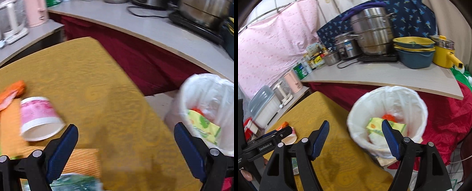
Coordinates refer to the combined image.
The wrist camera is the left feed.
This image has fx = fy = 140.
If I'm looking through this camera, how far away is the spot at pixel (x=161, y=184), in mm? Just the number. 197
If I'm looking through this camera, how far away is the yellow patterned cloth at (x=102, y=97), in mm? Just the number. 311
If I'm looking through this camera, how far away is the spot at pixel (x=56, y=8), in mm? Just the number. 672
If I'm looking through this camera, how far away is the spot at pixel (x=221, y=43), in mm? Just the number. 458
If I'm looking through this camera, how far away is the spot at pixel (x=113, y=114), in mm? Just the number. 285
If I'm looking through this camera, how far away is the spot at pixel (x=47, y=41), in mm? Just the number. 613
